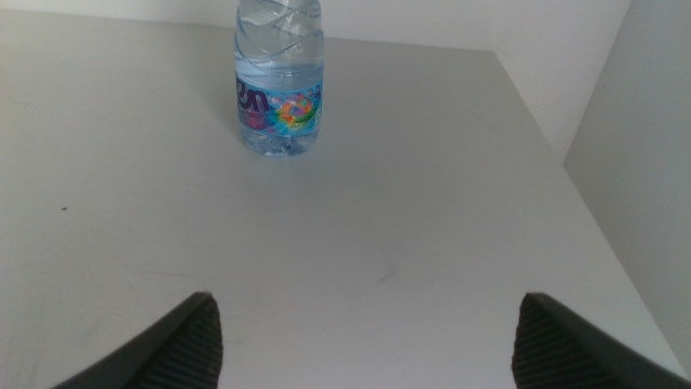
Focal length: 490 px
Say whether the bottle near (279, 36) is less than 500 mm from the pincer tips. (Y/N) Y
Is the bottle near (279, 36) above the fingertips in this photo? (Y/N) Y
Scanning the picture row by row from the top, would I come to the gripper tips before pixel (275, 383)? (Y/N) Y
